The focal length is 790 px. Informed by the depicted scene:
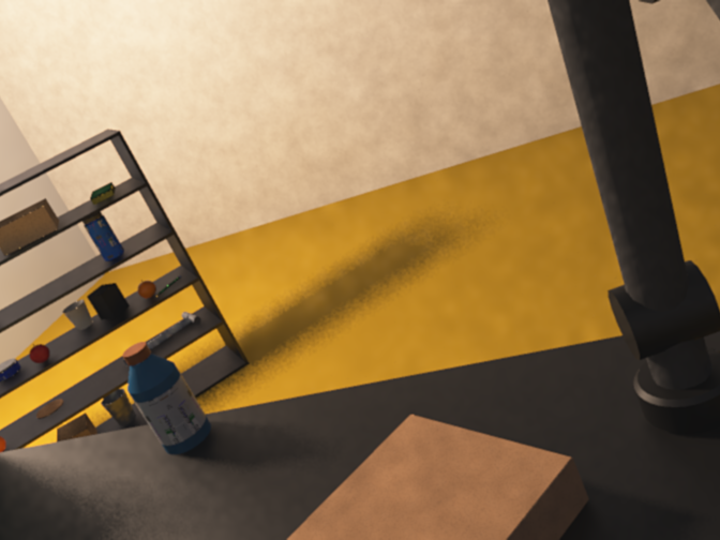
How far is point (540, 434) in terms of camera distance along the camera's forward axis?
71.0 centimetres

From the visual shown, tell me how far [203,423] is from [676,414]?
0.551m

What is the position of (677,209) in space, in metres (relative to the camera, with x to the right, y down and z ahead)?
(0.969, -0.185, 2.418)

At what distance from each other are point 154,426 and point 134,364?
3.19 inches

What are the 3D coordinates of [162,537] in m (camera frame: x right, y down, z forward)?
(-0.203, 0.275, 0.806)

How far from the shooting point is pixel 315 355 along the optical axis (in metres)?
2.548

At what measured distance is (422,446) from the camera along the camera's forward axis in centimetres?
68.8

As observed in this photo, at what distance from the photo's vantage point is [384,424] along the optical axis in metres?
0.822

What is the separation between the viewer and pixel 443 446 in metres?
0.677

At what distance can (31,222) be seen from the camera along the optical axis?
7.618 ft

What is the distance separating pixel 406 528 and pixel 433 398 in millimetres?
235

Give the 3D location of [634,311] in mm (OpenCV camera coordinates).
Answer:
(210, 32, 605)

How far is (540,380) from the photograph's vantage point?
30.68 inches

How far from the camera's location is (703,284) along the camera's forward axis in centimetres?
59.8

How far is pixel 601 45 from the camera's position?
0.480 meters
